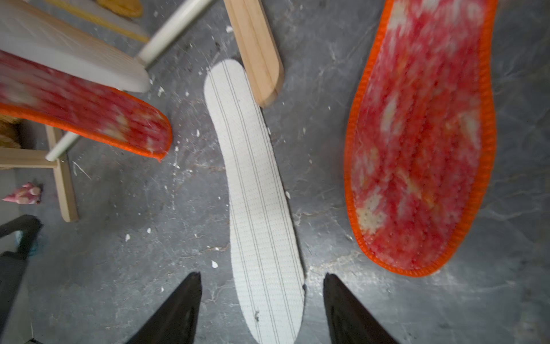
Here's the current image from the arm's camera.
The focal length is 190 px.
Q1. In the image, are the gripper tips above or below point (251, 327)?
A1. Above.

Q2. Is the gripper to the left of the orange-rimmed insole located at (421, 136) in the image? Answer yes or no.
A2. Yes.

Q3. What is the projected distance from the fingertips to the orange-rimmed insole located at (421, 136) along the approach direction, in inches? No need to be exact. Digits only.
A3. 2

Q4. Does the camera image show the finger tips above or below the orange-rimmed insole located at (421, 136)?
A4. Below.

